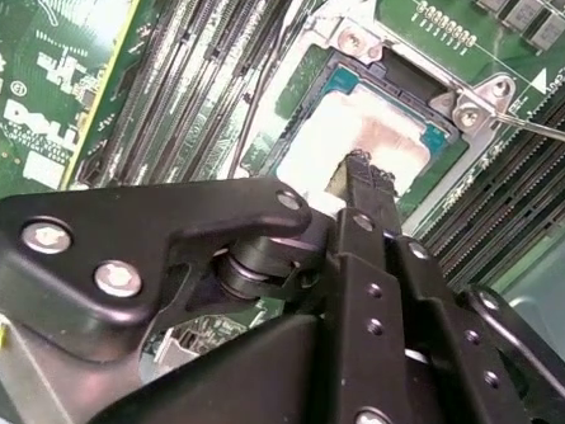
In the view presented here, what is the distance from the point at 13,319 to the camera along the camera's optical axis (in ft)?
0.228

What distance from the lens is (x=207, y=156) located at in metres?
0.185

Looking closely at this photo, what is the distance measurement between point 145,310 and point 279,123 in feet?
0.379

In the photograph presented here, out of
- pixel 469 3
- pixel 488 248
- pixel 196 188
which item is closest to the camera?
pixel 196 188

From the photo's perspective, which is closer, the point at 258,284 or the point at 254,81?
the point at 258,284

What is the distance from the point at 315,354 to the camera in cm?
7.8

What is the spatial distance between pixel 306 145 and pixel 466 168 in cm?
5.9

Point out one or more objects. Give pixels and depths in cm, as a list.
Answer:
- cpu [340, 128]: 16.7 cm

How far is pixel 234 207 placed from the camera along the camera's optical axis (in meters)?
0.101

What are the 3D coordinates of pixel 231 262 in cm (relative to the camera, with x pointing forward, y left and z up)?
(10.9, 1.1, -1.1)

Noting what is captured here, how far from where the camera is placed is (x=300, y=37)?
15.9cm

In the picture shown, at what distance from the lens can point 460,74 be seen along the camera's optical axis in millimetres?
161

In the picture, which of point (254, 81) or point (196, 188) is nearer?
point (196, 188)

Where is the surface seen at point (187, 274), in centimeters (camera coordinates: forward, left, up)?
(10.0, 1.8, -1.2)

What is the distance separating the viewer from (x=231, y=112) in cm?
17.5

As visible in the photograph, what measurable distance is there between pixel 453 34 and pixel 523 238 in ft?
0.280

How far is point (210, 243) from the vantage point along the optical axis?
9.6 cm
